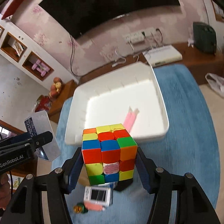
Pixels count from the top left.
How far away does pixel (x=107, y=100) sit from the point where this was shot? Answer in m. about 0.420m
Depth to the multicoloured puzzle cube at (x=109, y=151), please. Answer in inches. about 3.7in
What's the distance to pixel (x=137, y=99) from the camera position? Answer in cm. about 35.6cm
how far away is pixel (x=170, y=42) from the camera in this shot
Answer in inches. about 32.1in
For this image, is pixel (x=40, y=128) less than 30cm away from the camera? yes
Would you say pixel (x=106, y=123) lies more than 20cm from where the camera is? yes
